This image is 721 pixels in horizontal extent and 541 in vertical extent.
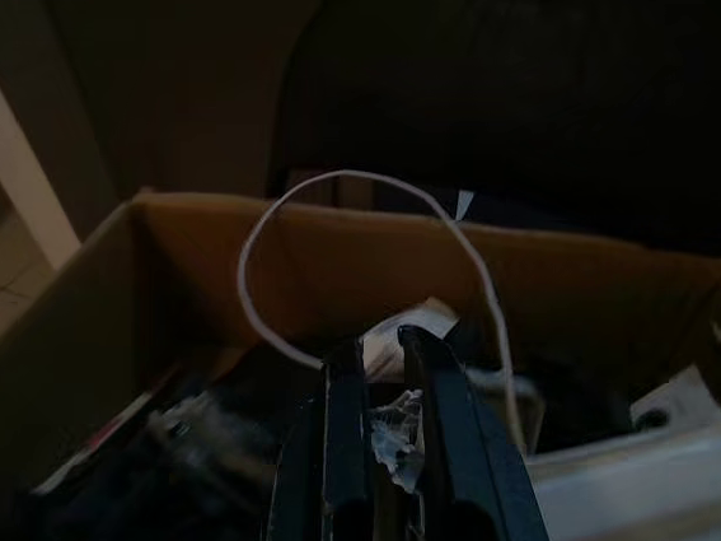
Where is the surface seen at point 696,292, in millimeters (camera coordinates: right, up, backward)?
(203, -13, -322)

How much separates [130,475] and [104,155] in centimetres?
75.6

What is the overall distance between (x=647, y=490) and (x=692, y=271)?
16.1 cm

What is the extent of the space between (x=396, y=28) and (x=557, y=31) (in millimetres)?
111

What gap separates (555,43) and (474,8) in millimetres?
60

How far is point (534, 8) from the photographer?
34.2 cm

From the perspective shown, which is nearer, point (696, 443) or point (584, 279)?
point (696, 443)

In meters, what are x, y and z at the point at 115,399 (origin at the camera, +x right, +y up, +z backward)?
(-0.198, -0.104, -0.412)

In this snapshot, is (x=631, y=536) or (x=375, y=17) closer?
(x=631, y=536)

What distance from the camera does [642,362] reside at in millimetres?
366

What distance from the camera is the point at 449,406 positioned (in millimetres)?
80

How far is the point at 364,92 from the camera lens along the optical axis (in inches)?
15.36

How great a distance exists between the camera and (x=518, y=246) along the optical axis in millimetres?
340

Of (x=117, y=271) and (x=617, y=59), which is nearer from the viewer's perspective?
(x=617, y=59)

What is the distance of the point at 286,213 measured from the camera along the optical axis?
371mm

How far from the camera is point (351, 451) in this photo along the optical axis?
0.072 metres

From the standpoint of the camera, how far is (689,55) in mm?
308
